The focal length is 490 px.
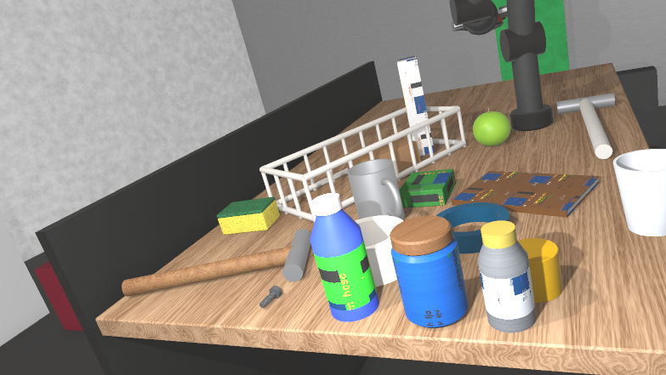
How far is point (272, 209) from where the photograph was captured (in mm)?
871

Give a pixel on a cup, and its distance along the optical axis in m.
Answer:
[652,190], 0.510 m

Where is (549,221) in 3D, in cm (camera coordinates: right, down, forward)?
(27.9, 4.4, 62.7)

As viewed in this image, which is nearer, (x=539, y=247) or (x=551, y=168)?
(x=539, y=247)

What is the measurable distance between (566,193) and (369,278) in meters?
0.327

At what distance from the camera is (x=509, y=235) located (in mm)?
426

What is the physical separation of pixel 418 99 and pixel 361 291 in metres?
0.563

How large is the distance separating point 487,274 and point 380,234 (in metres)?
0.230

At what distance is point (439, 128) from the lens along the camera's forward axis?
47.01 inches

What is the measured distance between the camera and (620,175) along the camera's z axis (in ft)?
1.747

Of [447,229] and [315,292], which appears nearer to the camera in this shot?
[447,229]

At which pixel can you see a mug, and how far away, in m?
(376, 189), 0.714 m

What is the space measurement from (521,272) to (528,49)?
0.663m

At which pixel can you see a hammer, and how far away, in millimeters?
(591,119), 889 millimeters

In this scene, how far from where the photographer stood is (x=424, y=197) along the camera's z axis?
0.766 metres

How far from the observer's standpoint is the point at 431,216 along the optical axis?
496 mm

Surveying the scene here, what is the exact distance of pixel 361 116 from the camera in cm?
157.1

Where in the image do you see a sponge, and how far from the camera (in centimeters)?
(248,216), 84.6 centimeters

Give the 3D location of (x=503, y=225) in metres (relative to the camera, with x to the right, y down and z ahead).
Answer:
(0.155, 0.035, 0.440)

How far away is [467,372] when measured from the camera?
1.310 metres
